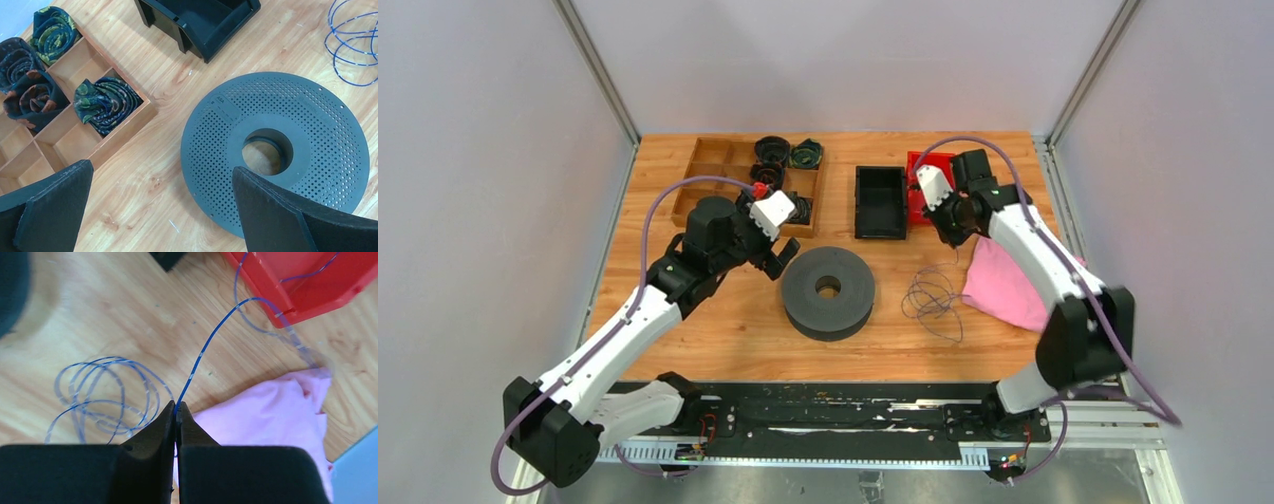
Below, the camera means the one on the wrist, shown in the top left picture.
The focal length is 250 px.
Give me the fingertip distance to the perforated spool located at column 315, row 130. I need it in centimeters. 20.9 cm
